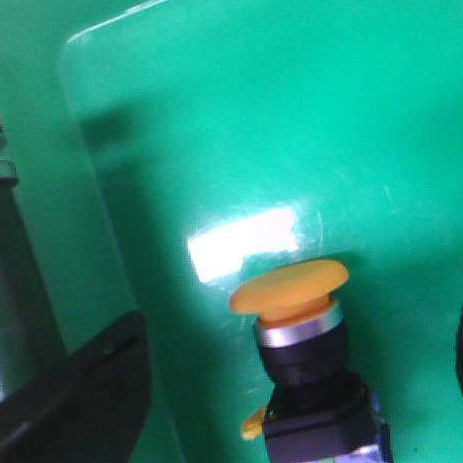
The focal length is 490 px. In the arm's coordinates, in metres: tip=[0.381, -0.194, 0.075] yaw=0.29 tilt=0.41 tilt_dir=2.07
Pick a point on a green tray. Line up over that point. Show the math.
Green tray: pixel (212, 133)
Going straight down, the gripper lands at: (321, 321)
Error right in the picture ≈ -0.040 m
Error up in the picture ≈ 0.064 m
Picture right, in the arm's axes = (cos(yaw), sin(yaw)) = (cos(0.29), sin(0.29)) = (0.958, 0.286)
Picture up, in the arm's axes = (-sin(yaw), cos(yaw)) = (-0.286, 0.958)
Move = error right × picture right + error up × picture up = -0.040 × (0.958, 0.286) + 0.064 × (-0.286, 0.958) = (-0.057, 0.050) m
Target = tip + move = (0.381, -0.194) + (-0.057, 0.050) = (0.324, -0.144) m
Length of the move = √((-0.057)² + 0.050²) = 0.076 m
Lined up already (within 0.02 m)? 0.076 ≥ 0.02, so no
